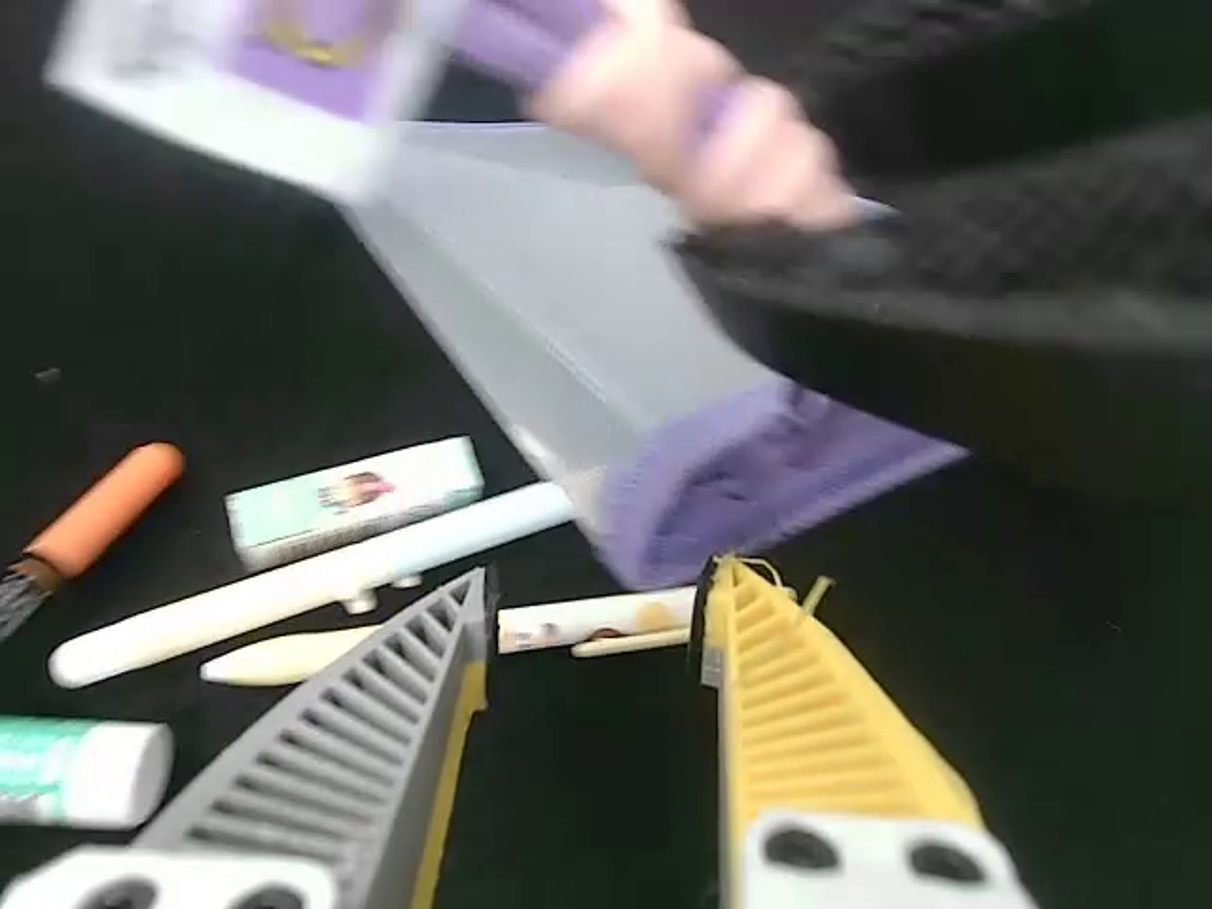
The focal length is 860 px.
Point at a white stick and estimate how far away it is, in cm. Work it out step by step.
Pixel: (303, 582)
Edge pixels: (300, 560), (316, 607)
Span in the image = sqrt((316 - 300)^2 + (607 - 560)^2) = 50 px
Real span ≈ 1.2 cm
Depth = focal length * real span / span in the image = 860 * 1.2 / 50 = 20.6 cm
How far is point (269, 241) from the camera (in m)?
0.301
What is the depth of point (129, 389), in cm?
26.4
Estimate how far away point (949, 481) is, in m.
0.266
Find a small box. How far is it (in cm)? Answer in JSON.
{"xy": [356, 495], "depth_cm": 22.6}
